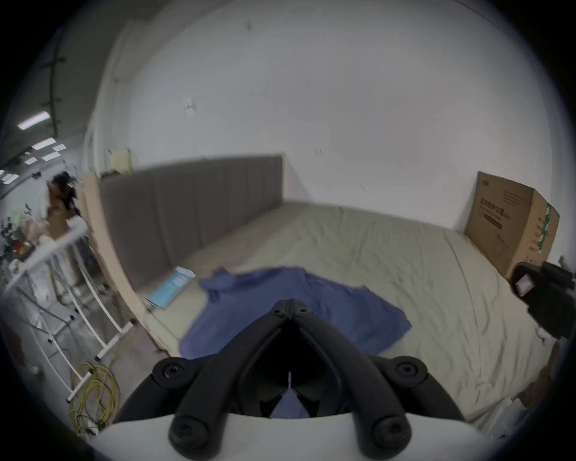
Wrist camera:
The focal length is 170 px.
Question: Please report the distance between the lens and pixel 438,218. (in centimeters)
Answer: 91.8 centimeters

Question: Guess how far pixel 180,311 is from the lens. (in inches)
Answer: 12.9 inches

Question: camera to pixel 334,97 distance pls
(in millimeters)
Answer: 890 millimeters

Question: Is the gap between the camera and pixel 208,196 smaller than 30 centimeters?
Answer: nope

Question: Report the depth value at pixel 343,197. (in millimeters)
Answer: 1154 millimeters

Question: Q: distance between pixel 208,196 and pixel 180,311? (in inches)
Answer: 16.6 inches

